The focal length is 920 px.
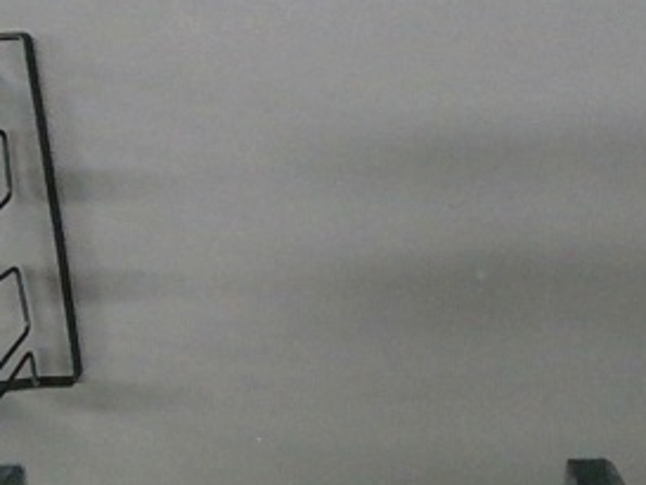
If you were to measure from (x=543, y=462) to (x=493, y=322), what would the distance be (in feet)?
0.359

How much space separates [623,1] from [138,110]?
291 millimetres

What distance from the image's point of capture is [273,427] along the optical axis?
617 millimetres

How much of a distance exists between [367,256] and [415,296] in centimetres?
4.0

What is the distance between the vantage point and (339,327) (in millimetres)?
591

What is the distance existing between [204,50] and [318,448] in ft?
0.893

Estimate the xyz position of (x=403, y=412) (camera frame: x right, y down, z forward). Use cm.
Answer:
(5.3, 11.1, 61.1)

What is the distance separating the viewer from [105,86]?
0.540 m

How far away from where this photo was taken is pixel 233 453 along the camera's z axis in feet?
2.047

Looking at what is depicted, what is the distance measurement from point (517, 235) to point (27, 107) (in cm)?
30.6

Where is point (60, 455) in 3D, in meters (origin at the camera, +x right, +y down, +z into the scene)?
(-0.174, 0.141, 0.628)

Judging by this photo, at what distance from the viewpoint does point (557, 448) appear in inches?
24.34

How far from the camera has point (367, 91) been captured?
53.7 cm

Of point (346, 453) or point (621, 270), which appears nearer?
point (621, 270)

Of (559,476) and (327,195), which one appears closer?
(327,195)

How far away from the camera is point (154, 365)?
60.3 centimetres

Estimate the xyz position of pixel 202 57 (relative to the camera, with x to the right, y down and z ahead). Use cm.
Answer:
(-7.0, -10.8, 53.3)

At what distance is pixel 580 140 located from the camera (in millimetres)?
545

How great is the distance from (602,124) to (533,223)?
0.073m

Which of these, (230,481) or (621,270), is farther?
(230,481)

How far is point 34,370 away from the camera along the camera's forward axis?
23.84 inches
